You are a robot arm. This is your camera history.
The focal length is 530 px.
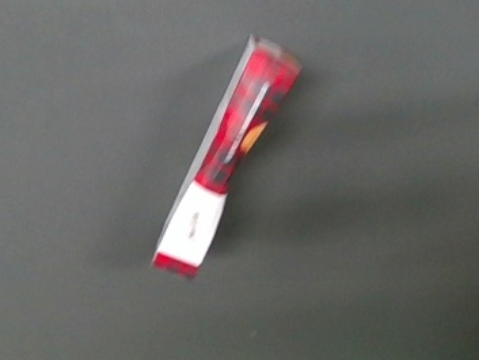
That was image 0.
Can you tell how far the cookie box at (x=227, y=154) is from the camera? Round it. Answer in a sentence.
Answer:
The z-distance from the camera to the cookie box at (x=227, y=154) is 19 inches.
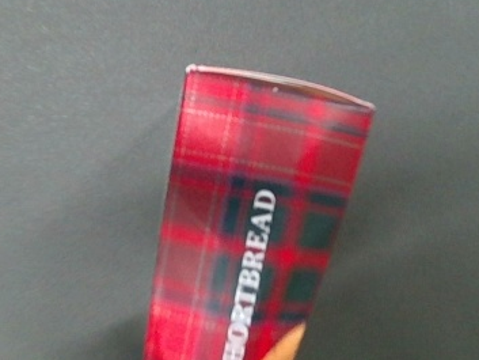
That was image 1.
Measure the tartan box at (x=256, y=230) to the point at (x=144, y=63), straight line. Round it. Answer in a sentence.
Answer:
Measured point to point, the tartan box at (x=256, y=230) and the point at (x=144, y=63) are 4 inches apart.
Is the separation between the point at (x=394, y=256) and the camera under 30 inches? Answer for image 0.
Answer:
Yes
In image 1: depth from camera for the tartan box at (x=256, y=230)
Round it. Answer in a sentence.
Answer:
From the lens, the tartan box at (x=256, y=230) is about 5 inches away.
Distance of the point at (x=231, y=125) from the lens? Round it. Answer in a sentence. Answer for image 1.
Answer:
The camera is separated from the point at (x=231, y=125) by 4 inches.
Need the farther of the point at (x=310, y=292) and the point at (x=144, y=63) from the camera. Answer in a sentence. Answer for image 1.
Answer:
Given the point at (x=310, y=292) and the point at (x=144, y=63), the farther one from the lens is the point at (x=144, y=63).
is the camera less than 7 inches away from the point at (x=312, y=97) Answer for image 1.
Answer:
Yes
